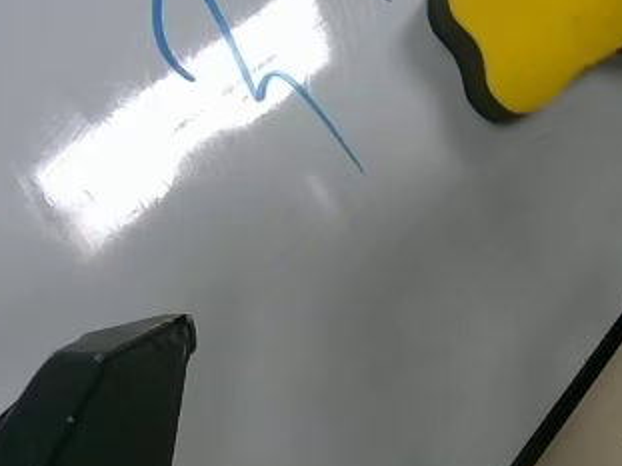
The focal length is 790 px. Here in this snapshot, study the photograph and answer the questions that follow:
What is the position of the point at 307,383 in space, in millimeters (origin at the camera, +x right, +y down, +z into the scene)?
(-1, 31, 162)

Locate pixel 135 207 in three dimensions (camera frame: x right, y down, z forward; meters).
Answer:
(-0.034, -0.005, 0.157)

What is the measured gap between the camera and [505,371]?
0.181 metres

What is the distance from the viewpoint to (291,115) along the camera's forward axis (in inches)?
6.92

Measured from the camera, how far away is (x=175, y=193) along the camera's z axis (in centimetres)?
16.1

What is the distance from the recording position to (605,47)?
18.9 cm

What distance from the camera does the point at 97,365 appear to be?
0.254 feet

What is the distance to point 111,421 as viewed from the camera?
76mm

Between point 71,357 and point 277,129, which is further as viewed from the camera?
point 277,129

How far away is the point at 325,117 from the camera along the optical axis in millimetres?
179

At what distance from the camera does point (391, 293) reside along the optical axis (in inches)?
6.91

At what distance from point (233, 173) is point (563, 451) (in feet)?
0.343

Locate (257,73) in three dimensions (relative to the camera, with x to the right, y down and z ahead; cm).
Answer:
(-1.1, -3.4, 17.5)

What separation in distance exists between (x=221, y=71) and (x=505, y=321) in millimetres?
86

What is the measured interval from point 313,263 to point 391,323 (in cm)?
2.2

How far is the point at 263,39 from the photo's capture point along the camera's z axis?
0.177 metres

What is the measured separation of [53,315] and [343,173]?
6.8 centimetres

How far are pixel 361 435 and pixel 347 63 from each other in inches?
3.32

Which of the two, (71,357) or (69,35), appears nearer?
(71,357)

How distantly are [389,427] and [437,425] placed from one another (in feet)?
0.039
